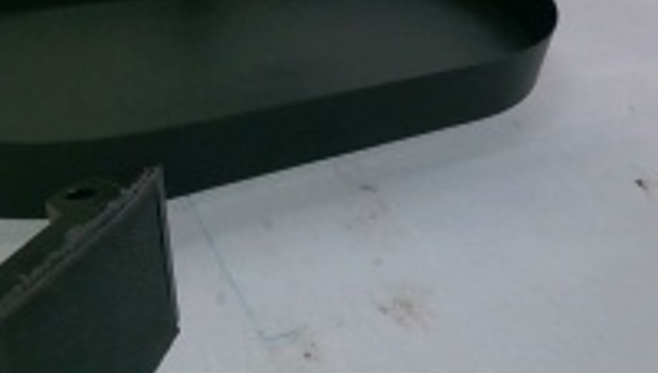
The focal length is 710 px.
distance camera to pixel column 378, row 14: 36 centimeters.
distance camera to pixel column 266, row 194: 25 centimeters.
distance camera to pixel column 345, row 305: 21 centimeters.
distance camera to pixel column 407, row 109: 27 centimeters.
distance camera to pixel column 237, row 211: 24 centimeters.
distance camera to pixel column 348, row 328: 21 centimeters.
